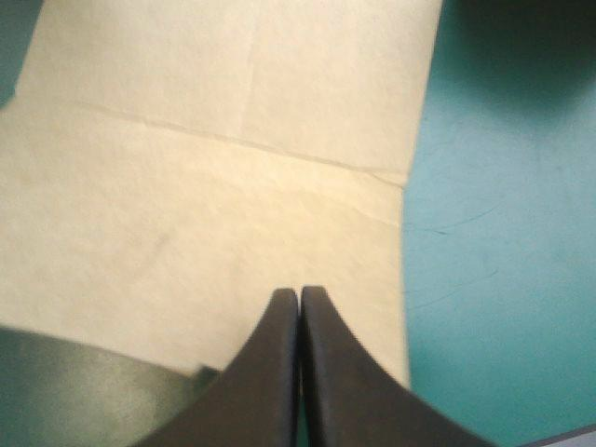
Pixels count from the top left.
**Question:** Camera distance of the spot at 265,47?
(A) 0.062 meters
(B) 0.115 meters
(C) 0.033 meters
(D) 0.214 meters
**Answer:** D

**Question:** distance from the spot at 344,243 to the spot at 142,148?
(A) 0.177 meters
(B) 0.100 meters
(C) 0.056 meters
**Answer:** B

**Question:** Determine whether the spot at 386,405 is located at a distance greater than 0.035 meters from the camera.
(A) No
(B) Yes
**Answer:** B

**Question:** More than 0.5 meters between the camera and the spot at 70,230?
(A) Yes
(B) No
**Answer:** B

**Question:** Say the depth of the spot at 142,148.
(A) 0.096 meters
(B) 0.020 meters
(C) 0.208 meters
(D) 0.044 meters
**Answer:** C

**Question:** Compute the norm of the vector from the spot at 250,145 to the spot at 265,47.
(A) 0.047 meters
(B) 0.028 meters
(C) 0.080 meters
**Answer:** A

